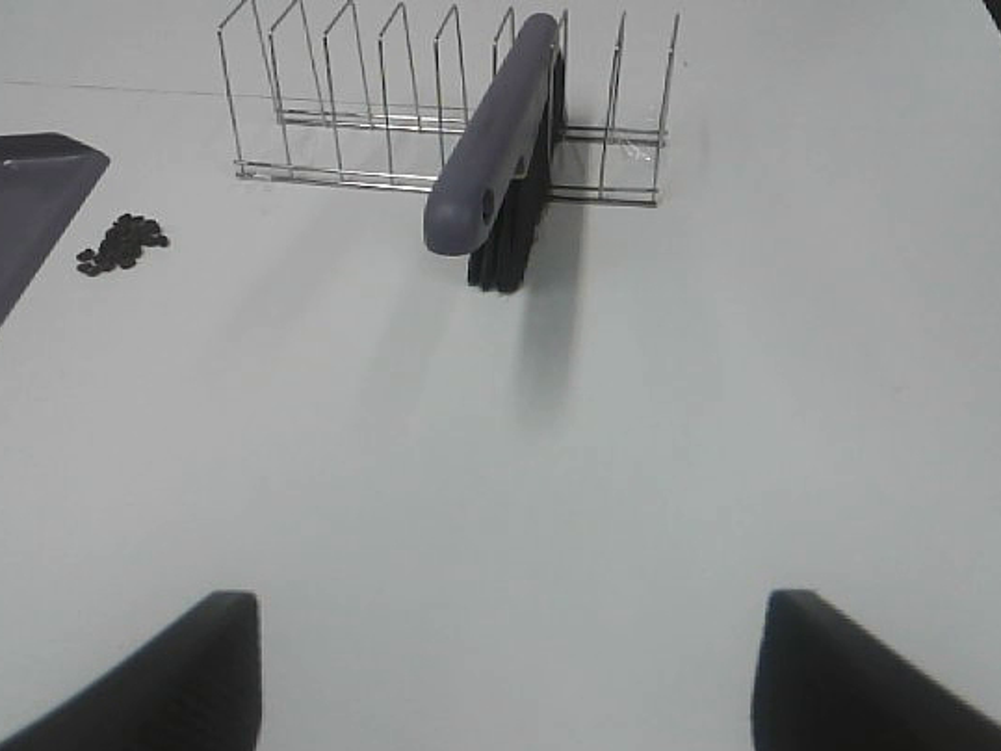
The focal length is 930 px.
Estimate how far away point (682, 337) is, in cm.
53.9
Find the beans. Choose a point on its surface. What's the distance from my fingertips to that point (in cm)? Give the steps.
Where the fingertips would meet: pixel (511, 655), depth: about 12.0 cm
Beans: pixel (125, 244), depth: about 60.7 cm
Forward = object depth - fingertip depth = 60.7 - 12.0 = 48.7 cm
Right of the fingertips: about -24.9 cm
Down from the fingertips: about -14.1 cm
Straight-line distance = sqrt(forward^2 + right^2 + down^2) = sqrt(48.7^2 + (-24.9)^2 + (-14.1)^2) = 56.5 cm
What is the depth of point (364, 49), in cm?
80.8
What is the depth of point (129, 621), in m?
0.413
